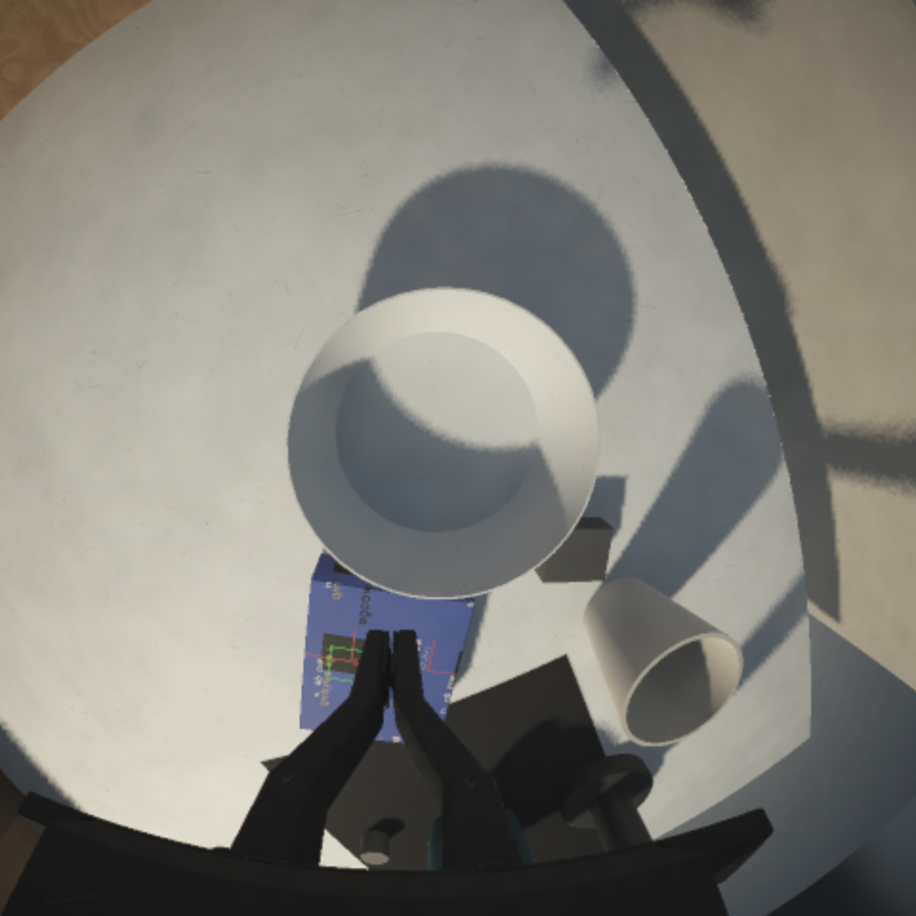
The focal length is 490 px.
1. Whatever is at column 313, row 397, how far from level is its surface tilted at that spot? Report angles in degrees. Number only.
74
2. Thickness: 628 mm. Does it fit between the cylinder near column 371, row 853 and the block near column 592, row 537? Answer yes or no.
no
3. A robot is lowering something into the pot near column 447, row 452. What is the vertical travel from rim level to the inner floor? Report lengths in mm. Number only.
54
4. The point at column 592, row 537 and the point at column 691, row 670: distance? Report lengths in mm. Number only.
115
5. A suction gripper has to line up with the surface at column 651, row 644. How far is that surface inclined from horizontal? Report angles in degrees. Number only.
83
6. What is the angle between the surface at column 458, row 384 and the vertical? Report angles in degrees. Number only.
90
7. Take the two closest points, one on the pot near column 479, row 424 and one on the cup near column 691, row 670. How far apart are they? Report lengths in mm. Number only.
73
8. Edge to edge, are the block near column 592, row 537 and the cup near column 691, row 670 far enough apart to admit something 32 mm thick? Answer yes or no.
no
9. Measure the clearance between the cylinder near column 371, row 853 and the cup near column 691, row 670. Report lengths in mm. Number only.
263
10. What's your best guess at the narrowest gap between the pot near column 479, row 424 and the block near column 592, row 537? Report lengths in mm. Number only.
17
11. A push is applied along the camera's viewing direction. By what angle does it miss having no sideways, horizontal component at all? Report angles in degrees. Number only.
13
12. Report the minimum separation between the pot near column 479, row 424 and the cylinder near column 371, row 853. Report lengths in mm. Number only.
293
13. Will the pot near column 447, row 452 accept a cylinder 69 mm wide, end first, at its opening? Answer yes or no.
yes
